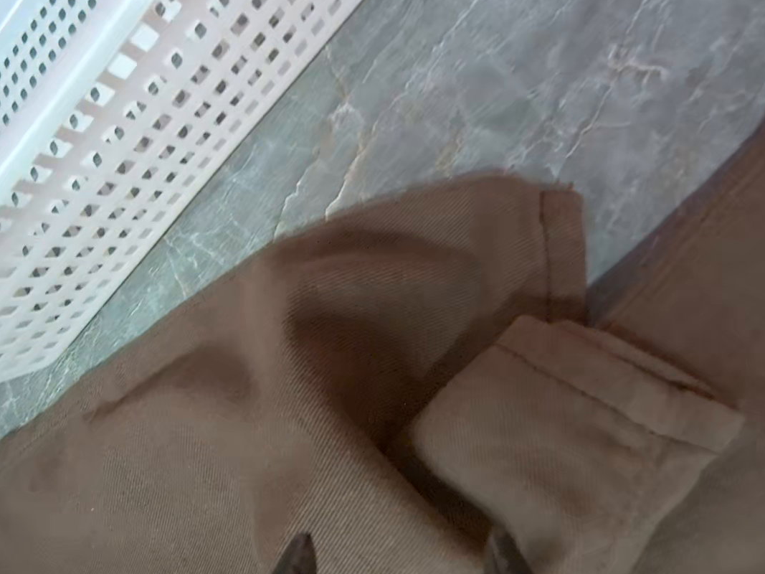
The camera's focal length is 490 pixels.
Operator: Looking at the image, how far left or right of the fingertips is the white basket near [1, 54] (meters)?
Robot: The side-to-side move that centers the gripper on the white basket near [1, 54] is 0.237 meters left.
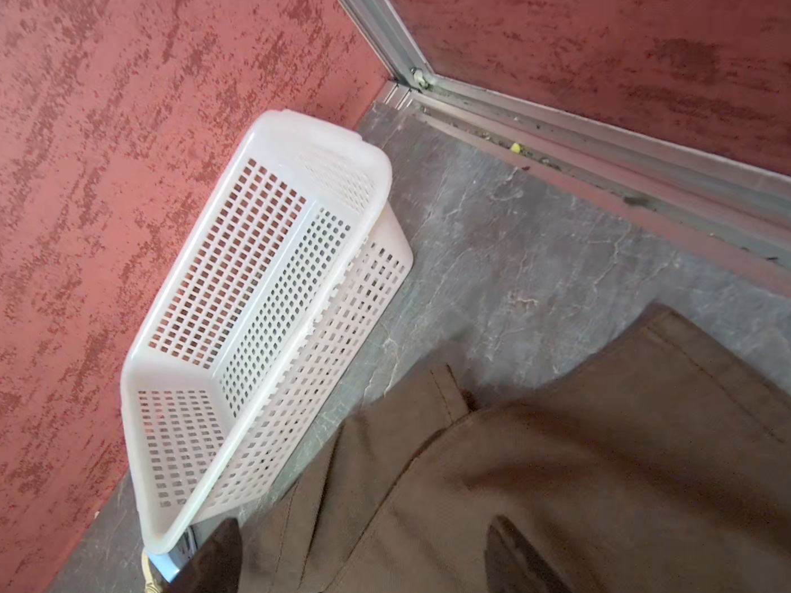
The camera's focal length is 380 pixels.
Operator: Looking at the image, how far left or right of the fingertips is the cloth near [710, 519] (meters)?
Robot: The side-to-side move that centers the gripper on the cloth near [710, 519] is 0.168 meters right.
